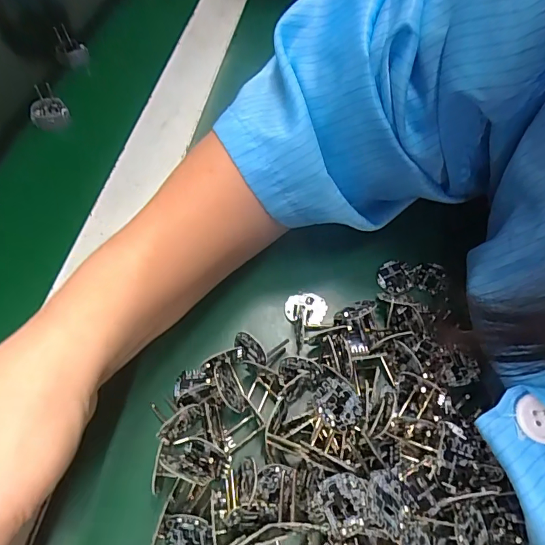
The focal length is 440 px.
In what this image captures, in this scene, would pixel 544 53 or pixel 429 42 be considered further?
pixel 429 42

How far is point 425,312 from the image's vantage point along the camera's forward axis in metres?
0.26

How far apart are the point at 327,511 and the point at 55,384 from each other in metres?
0.12

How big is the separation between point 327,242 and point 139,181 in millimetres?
148

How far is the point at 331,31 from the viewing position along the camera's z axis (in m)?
0.23

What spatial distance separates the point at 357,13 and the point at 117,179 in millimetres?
197

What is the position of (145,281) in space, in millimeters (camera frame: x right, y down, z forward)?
(-55, 4, 190)

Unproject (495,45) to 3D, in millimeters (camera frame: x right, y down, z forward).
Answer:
(89, -91, 177)

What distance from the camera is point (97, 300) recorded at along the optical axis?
0.17m

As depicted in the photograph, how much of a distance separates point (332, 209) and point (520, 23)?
115 millimetres

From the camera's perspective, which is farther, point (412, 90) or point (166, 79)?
point (166, 79)

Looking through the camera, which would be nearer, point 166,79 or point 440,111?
point 440,111

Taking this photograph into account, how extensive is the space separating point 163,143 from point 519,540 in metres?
0.33

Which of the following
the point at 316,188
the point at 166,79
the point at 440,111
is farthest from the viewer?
the point at 166,79

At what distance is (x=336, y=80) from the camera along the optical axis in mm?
228

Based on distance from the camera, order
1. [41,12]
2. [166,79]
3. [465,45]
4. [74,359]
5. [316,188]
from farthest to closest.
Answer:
[41,12], [166,79], [316,188], [465,45], [74,359]

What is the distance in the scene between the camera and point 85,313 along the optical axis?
0.17m

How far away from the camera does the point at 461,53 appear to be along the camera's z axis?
0.19m

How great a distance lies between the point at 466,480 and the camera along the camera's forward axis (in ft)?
0.68

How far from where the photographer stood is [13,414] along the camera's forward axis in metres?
0.14

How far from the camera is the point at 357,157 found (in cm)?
23.8

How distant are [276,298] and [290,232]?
0.138 feet

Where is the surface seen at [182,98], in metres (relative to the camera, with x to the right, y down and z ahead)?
(-0.079, -0.153, 0.387)
